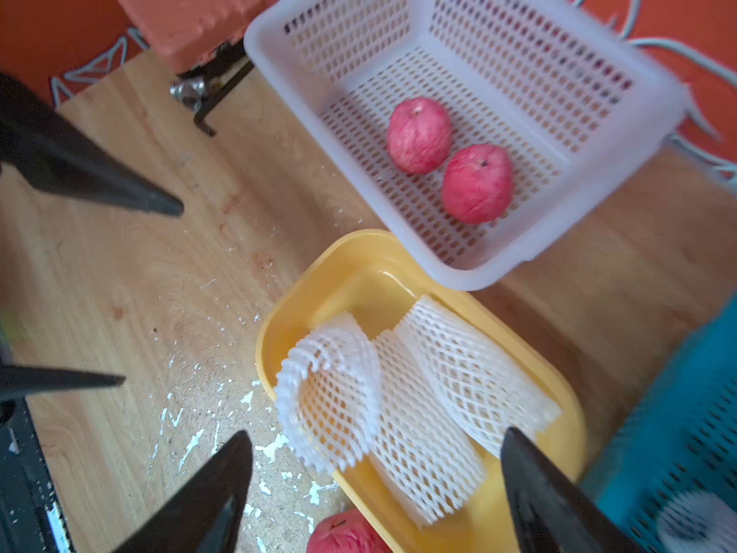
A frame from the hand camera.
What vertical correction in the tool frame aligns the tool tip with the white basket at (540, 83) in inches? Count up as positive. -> 4.2
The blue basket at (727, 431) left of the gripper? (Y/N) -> N.
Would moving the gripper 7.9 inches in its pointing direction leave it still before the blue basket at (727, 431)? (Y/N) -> N.
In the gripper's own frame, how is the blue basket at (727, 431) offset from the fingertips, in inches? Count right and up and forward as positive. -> (11.7, -5.7, 4.7)
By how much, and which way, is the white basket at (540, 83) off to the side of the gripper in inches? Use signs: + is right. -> 7.3
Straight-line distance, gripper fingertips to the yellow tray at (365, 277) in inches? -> 9.6
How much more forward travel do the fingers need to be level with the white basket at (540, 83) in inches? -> 14.0
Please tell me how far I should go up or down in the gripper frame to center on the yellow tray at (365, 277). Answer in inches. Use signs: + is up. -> -2.7
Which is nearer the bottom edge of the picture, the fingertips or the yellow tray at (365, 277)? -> The fingertips.
